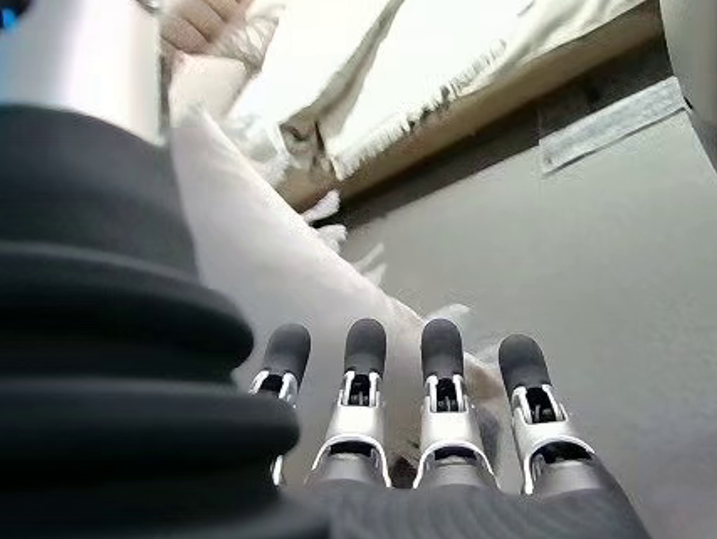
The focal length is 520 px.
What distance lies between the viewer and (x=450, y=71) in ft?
3.579

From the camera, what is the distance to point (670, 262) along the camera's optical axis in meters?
0.774

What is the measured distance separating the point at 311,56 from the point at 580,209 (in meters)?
0.785

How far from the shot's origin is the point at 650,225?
0.834 meters

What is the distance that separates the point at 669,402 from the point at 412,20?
91.2 cm

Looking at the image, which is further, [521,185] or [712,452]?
[521,185]

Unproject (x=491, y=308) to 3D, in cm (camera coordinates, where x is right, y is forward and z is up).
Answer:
(25.8, 100.0, -7.4)

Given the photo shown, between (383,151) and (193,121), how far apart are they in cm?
83.6

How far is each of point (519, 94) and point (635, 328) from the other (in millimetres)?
556

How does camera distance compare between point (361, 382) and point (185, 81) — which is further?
point (185, 81)

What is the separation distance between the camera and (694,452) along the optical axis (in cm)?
62.3

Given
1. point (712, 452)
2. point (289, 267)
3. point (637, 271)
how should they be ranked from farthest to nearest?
point (637, 271) > point (712, 452) > point (289, 267)

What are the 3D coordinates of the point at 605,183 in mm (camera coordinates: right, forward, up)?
(467, 955, 163)

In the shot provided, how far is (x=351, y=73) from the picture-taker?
1.262 meters

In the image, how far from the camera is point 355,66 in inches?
49.14

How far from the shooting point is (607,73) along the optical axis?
1053 mm

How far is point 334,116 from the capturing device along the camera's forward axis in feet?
4.416

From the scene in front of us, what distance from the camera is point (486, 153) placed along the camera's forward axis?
51.27 inches

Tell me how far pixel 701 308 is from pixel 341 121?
93.1cm

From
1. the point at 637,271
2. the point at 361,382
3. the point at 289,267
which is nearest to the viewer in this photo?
the point at 361,382

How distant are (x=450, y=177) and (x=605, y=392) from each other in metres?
0.760

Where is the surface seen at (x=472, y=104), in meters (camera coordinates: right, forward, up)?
(0.251, 1.107, 0.362)

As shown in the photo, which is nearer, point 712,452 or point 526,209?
point 712,452
